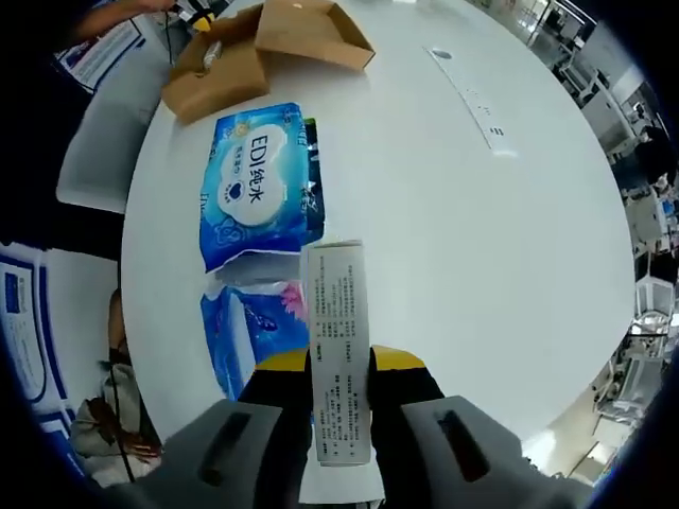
Operator: Is the white power strip at column 472, row 101 in excess of 20 in from the lens? Reply YES or NO.
Robot: NO.
Operator: How far do you reckon the spot at column 298, row 158 is from the white power strip at column 472, row 101 (inches)?
Robot: 11.7
Operator: What distance is there between the spot at column 390, row 259 and the spot at column 419, row 240 (inches)?
Robot: 1.4
Operator: What distance is there between the spot at column 375, row 270 and the spot at column 441, row 243 (inches)?
Robot: 3.0
Operator: i need the depth for the spot at column 375, row 270
Measure in inches.
Robot: 8.2
